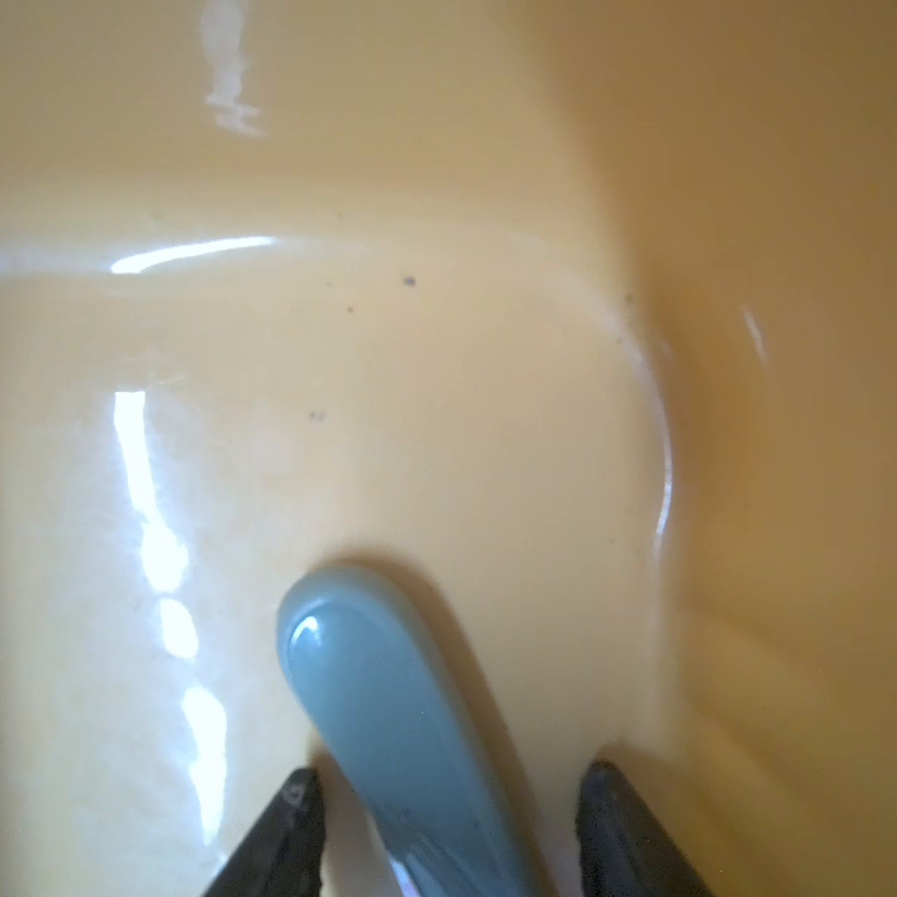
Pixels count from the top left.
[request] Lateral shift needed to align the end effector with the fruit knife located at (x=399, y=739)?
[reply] 0.7 cm to the left, roughly.
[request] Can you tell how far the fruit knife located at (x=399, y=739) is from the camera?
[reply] About 9.1 cm.
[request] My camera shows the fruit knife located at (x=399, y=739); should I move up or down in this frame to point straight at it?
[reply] Looks like up.
